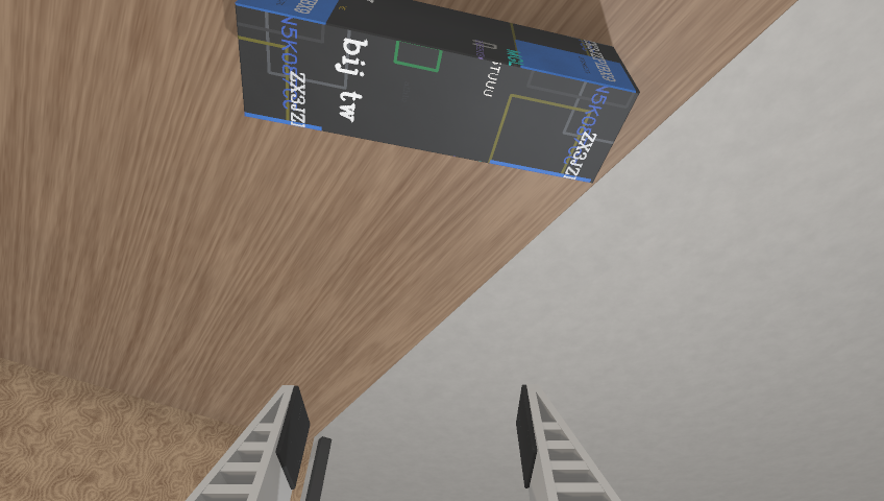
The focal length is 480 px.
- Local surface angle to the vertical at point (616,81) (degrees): 1 degree
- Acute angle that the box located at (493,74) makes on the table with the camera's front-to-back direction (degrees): 80 degrees
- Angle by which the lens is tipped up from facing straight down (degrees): 44 degrees
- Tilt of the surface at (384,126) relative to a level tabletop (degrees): 0 degrees
